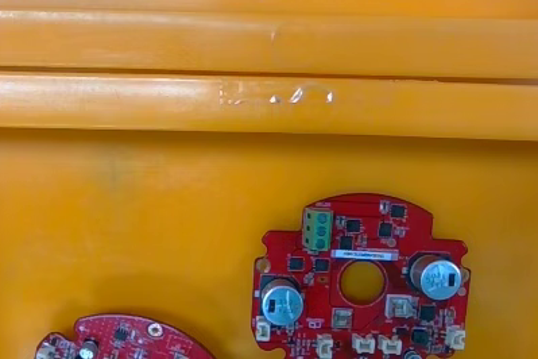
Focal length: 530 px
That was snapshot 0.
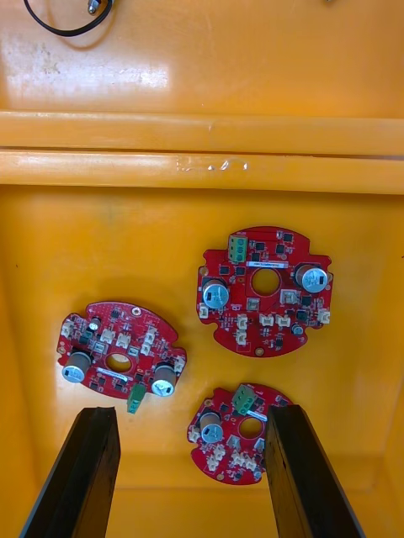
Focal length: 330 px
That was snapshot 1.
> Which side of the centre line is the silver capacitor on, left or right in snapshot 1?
Right.
